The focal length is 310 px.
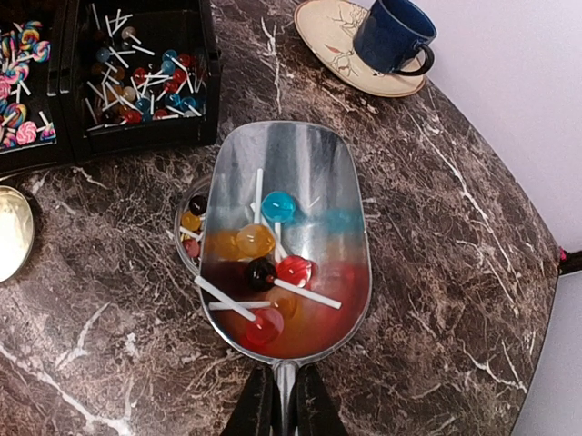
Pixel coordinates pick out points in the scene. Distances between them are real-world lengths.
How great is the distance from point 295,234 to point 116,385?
0.620ft

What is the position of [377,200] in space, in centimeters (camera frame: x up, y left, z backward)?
(1.9, -10.1, -31.8)

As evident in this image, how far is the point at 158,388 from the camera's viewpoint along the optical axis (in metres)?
0.201

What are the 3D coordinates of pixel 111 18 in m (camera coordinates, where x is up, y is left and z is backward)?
(0.200, 0.171, -0.235)

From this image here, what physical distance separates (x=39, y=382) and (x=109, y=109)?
235mm

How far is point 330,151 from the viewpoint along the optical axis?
136 millimetres

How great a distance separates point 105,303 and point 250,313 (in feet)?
0.547

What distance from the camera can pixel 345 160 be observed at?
0.428ft

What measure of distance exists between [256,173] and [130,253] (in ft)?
0.496

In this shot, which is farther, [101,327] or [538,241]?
[538,241]

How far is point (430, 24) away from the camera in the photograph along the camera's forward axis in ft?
1.067

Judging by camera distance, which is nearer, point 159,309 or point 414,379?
point 159,309

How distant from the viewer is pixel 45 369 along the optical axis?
175mm

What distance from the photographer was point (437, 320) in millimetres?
296

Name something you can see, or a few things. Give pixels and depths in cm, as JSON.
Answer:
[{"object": "metal scoop", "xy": [291, 150], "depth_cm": 14.0}]

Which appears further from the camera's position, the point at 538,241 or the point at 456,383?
the point at 538,241

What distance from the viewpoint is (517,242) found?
386 millimetres

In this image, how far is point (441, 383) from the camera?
10.77 inches
